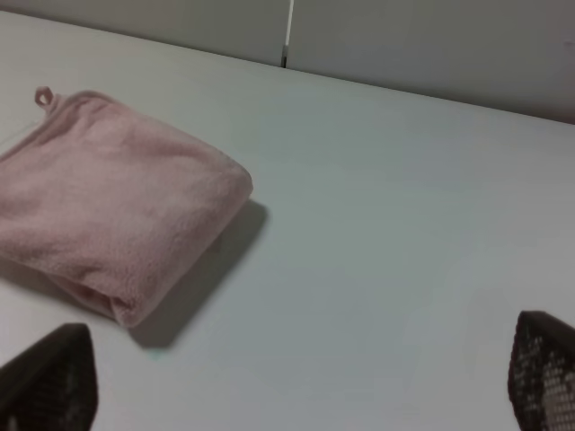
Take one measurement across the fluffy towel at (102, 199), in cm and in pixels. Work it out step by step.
Actual span ≈ 17.3 cm
Edges: (13, 150), (200, 254)
Span in the image = √((200 − 13)² + (254 − 150)²) = 214 px
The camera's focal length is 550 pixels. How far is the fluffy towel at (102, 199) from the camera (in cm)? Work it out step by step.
Depth = focal length × actual span ÷ span in the image = 550 × 17.3 ÷ 214 = 44.5 cm
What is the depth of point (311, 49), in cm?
67.8
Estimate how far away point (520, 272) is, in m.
0.500
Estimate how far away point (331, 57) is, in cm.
68.2
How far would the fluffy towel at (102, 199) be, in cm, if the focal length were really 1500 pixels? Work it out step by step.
Depth = focal length × actual span ÷ span in the image = 1500 × 17.3 ÷ 214 = 121.3 cm
